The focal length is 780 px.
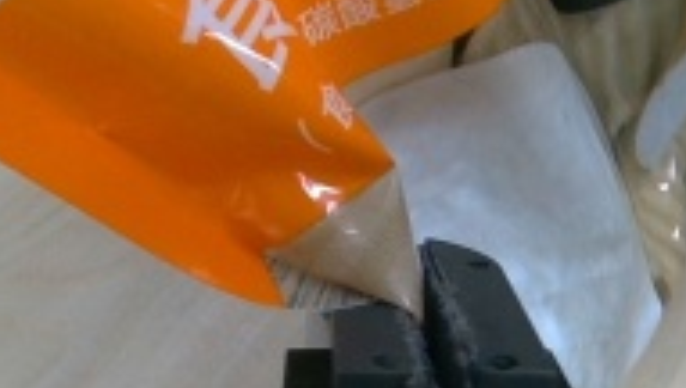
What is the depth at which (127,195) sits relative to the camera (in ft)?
0.263

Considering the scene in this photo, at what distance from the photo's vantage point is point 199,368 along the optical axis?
169mm

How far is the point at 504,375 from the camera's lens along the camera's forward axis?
0.246 ft

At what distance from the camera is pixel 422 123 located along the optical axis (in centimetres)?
11.8

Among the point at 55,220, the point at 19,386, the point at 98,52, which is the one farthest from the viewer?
the point at 55,220

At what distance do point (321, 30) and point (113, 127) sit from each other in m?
0.037

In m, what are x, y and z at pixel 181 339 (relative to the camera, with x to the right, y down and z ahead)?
(-0.036, 0.033, 0.173)

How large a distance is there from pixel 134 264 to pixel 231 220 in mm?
107

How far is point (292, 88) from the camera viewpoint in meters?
0.079

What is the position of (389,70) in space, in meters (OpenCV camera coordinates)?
(0.007, -0.017, 0.112)

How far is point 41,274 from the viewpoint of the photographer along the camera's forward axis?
0.180 metres

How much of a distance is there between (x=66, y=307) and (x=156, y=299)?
2.0 cm

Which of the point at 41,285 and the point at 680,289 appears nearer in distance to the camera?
the point at 41,285

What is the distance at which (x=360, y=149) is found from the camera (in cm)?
8.5

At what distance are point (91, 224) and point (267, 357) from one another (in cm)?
5.6

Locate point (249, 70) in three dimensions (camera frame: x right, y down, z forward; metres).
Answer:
(-0.009, -0.012, 0.076)

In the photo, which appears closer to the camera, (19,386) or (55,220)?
(19,386)

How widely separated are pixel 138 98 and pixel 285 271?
0.088 feet

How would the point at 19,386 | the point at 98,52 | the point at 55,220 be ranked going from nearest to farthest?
the point at 98,52 < the point at 19,386 < the point at 55,220

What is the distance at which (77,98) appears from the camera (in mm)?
74

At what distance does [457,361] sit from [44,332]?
12.1cm

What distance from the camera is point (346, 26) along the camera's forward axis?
106mm
